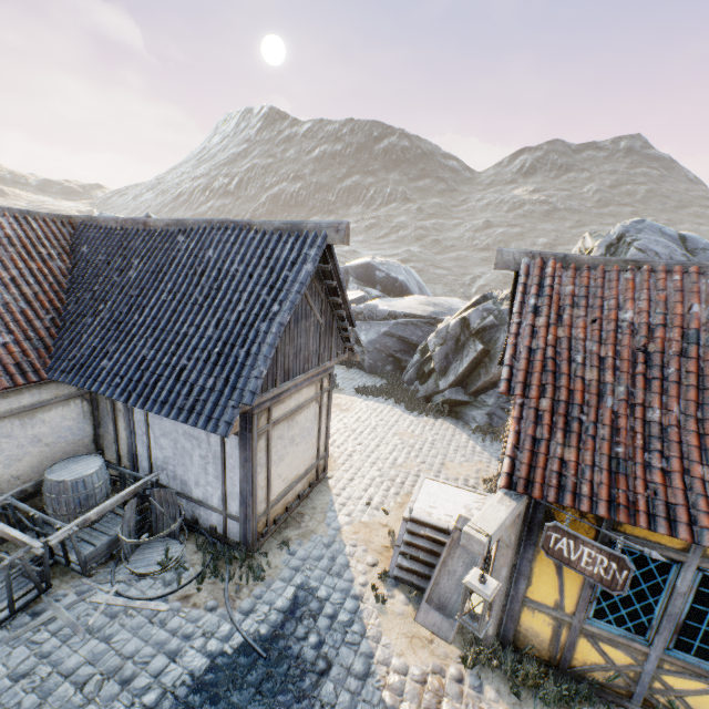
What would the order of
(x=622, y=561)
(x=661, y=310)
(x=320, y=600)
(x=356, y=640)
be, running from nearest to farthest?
(x=622, y=561), (x=661, y=310), (x=356, y=640), (x=320, y=600)

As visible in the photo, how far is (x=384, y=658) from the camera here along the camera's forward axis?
5.13m

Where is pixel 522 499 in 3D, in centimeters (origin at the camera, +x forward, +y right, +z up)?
(427, 202, -174)

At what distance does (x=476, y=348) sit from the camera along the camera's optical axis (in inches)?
524

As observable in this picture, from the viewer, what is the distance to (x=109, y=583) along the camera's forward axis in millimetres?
5938

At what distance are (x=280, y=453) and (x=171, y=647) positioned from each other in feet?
10.5

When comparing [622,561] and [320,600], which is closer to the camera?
[622,561]

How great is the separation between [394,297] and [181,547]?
23453 millimetres

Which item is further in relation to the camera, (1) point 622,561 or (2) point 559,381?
(2) point 559,381

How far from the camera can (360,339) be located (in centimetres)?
1831

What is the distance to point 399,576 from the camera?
6.35 metres

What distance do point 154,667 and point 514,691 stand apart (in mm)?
4913

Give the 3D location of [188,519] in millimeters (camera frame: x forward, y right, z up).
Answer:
(7285, -3404, -3381)

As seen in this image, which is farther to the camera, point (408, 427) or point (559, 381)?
point (408, 427)

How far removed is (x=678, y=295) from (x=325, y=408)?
6752mm

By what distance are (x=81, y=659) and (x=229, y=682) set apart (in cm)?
208

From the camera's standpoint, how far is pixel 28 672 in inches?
183

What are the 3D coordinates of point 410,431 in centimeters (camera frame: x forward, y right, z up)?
(1209, 191, -263)

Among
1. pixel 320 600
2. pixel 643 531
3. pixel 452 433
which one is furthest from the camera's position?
pixel 452 433

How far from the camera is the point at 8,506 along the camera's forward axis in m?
6.11

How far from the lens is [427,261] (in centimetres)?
5378

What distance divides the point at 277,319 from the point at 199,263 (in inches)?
95.6

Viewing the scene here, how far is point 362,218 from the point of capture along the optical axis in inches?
3068
